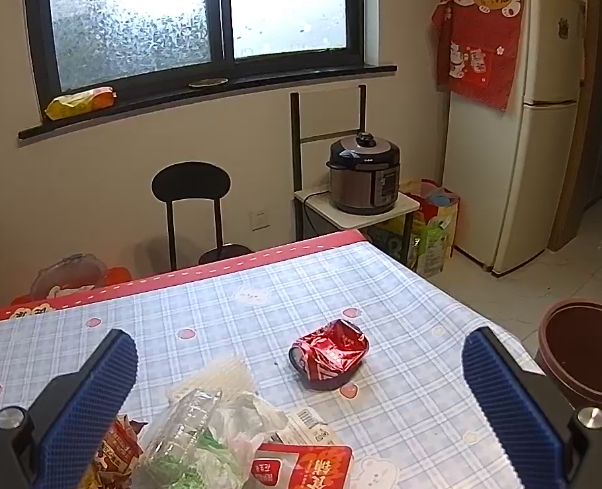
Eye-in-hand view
Along the viewing direction, how far away is the black chair @ <192, 182>, in cm?
118.0 cm
At what distance from the camera does the spot at <235, 94> appear, in cm?
144.4 cm
Tell me if the crumpled red can @ <327, 353> is farther away than the fridge @ <512, 126>. Write 1 for yes and 0 for no.
0
Looking at this photo, what's the depth of the spot at <249, 343>, in cm?
61.2 cm
Depth to the brown bin @ <599, 353>, please. Answer in cm.
66.3 cm
Report the depth value at the spot at <17, 389>. Answer in cm.
50.5 cm
Looking at this photo, is the rice cooker @ <363, 182> or the spot at <362, 482> farther from where the picture was taken?
the rice cooker @ <363, 182>
Between the spot at <147, 366> and the spot at <71, 248>, which is further from where the shot was taken?
the spot at <71, 248>
